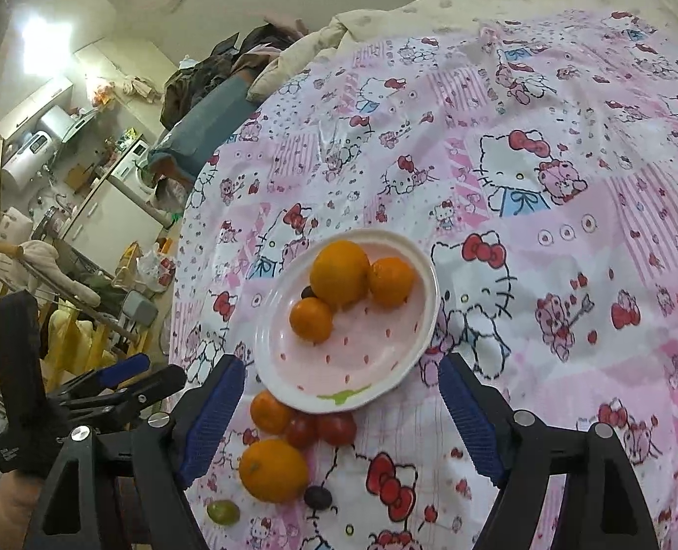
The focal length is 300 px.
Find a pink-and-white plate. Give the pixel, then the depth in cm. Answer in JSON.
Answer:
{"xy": [382, 344], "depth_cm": 27.0}

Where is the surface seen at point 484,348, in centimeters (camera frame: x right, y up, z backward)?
(10.9, -5.5, -20.5)

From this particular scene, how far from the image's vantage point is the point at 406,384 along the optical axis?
0.230 m

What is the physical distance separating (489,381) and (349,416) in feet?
0.375

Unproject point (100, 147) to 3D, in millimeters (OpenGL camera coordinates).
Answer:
(-2362, 1276, -2130)

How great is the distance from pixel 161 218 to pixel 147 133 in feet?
2.970

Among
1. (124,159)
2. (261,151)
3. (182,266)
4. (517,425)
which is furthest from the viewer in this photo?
(124,159)

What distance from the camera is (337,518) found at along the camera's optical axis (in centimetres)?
18.7

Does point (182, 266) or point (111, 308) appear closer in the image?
point (182, 266)

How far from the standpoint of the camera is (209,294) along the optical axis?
0.409 metres

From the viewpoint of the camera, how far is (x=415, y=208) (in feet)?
1.059

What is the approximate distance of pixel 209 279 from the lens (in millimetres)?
434

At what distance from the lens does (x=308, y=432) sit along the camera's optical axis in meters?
0.236

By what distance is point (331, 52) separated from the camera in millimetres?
691

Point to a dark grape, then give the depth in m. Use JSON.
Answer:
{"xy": [318, 498], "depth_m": 0.200}

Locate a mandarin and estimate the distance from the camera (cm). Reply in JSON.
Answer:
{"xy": [270, 411], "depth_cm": 25.3}

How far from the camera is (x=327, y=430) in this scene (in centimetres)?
22.3

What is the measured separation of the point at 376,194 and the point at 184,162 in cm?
40.6

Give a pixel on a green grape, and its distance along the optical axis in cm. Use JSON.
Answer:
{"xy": [223, 512], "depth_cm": 21.3}

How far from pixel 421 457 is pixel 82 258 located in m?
2.522

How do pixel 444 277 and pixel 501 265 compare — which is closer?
pixel 501 265
